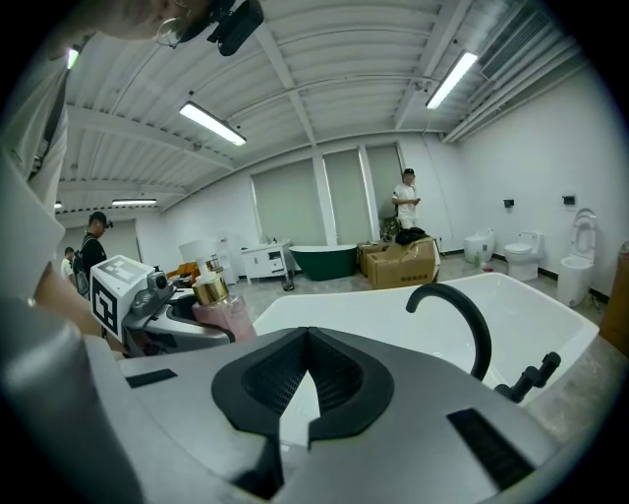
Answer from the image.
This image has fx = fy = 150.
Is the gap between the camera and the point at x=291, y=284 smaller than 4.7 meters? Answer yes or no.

Yes

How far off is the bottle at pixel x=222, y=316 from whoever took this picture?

Somewhere near 0.12 meters.

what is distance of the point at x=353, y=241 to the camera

3.06 meters.

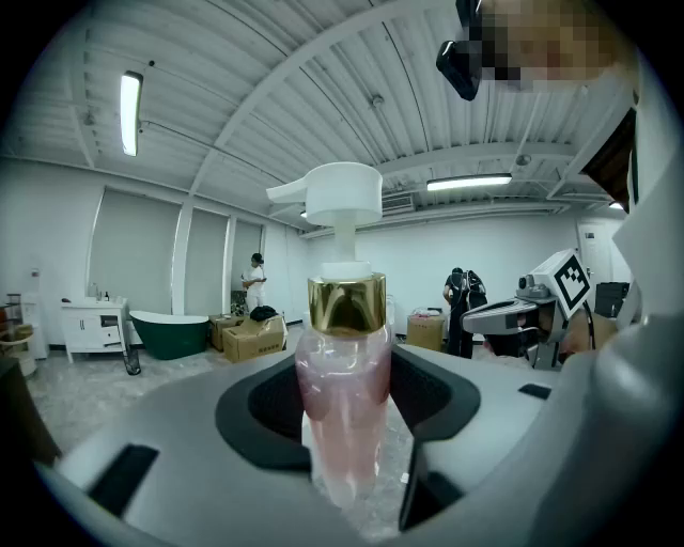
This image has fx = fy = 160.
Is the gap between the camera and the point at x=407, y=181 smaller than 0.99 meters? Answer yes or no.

No

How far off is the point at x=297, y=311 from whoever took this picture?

Somewhere near 4.30 meters.

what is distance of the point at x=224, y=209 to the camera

2.72 meters.

